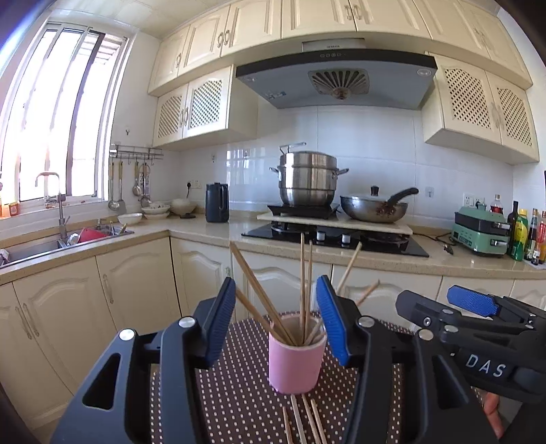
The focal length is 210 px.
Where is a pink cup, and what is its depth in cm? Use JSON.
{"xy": [295, 362], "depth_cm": 23.5}
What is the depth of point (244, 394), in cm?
24.8
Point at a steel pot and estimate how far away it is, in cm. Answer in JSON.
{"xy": [307, 181], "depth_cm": 88.1}
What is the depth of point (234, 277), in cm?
87.9
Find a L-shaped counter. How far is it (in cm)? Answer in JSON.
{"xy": [204, 235], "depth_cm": 90.4}
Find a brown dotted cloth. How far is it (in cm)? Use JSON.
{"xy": [239, 393], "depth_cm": 25.0}
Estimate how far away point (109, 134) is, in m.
0.997
